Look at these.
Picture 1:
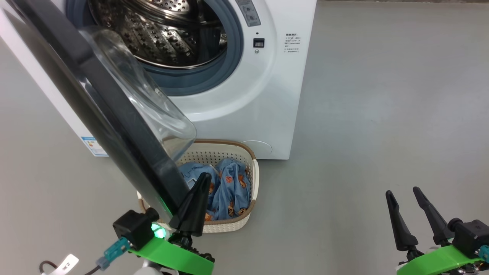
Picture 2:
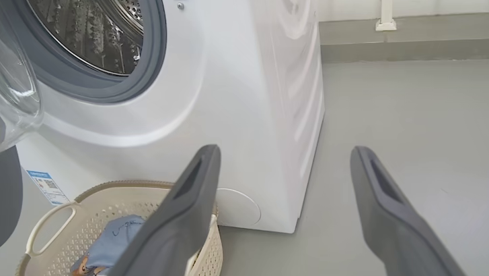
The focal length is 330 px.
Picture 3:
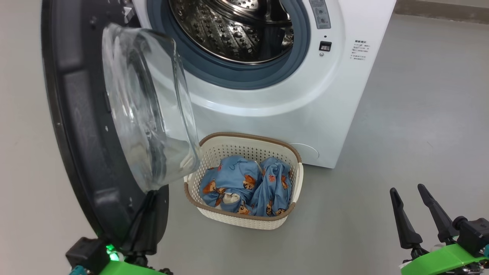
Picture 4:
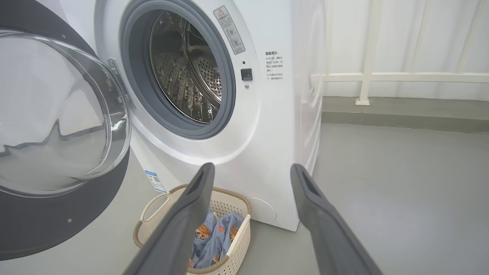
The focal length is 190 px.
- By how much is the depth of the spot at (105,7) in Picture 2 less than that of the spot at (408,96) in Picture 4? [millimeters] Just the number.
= 264
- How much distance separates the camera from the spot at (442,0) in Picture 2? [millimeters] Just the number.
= 1165
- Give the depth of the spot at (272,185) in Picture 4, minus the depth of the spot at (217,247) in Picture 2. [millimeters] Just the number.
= -95
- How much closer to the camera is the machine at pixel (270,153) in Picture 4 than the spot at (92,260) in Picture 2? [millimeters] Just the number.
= 150
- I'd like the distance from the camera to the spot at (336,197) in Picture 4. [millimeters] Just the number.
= 657
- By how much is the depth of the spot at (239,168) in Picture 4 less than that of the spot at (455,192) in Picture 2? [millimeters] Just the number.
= 129
